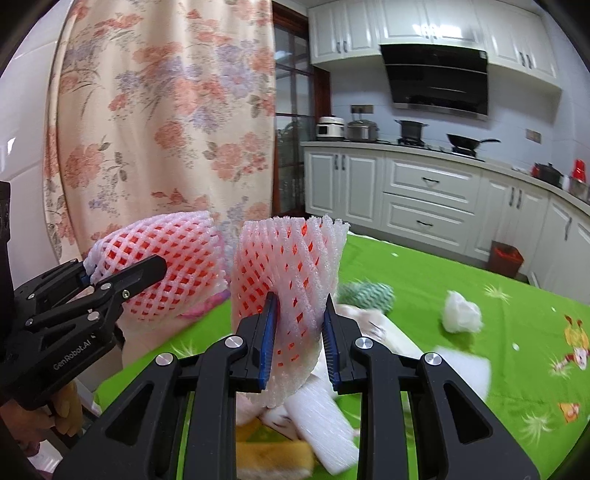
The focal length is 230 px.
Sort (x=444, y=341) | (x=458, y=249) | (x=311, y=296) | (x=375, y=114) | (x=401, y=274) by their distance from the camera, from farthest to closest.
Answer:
(x=375, y=114), (x=458, y=249), (x=401, y=274), (x=444, y=341), (x=311, y=296)

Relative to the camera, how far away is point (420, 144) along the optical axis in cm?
148.8

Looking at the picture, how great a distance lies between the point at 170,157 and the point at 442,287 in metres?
0.634

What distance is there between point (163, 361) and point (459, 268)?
19.18 inches

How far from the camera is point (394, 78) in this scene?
1424 mm

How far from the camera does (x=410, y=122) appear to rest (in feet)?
4.787

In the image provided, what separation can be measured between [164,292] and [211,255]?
0.150 feet

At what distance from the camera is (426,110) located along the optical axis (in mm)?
1522

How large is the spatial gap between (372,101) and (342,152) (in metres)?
0.766

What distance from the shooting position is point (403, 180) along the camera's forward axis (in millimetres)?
1489

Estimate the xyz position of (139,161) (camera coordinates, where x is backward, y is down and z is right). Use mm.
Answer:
(-421, -196, -374)

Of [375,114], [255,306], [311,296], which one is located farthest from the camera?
[375,114]

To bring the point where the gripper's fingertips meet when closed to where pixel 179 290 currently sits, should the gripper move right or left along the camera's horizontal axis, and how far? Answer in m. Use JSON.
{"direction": "left", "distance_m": 0.084}

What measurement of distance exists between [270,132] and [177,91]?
13.71 inches

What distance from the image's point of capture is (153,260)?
0.128m

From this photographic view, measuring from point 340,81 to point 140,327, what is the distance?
262.0cm

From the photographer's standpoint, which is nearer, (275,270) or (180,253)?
(275,270)

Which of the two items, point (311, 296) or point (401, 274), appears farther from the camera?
point (401, 274)

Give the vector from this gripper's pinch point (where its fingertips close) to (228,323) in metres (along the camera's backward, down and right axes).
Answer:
(-0.171, 0.076, -0.098)

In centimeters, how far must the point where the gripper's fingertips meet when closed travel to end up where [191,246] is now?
8.6

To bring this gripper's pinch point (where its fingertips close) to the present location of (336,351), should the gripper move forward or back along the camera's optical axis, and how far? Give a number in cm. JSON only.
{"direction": "back", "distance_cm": 5.5}

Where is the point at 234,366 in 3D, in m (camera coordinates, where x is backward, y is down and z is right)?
(-0.067, 0.041, -0.021)

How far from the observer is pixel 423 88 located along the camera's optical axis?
1349mm

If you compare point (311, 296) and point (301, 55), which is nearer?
point (311, 296)

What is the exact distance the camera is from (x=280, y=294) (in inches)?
4.70

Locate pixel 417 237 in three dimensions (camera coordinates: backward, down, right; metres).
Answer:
(-1.567, -0.054, 0.930)

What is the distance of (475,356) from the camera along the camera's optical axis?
197 mm
